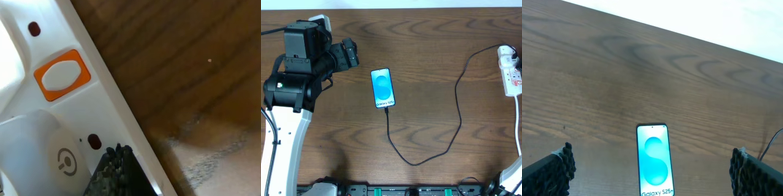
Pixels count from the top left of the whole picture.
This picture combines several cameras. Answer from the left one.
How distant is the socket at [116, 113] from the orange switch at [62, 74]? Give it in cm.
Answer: roughly 2.8cm
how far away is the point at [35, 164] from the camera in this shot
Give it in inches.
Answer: Approximately 2.8in.
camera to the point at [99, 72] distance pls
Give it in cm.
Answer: It's about 10.5cm away.
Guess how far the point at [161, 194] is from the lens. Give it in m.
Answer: Depth: 0.104m.
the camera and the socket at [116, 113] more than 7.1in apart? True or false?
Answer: false
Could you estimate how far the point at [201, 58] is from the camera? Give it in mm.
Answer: The point at [201, 58] sits about 108mm away.
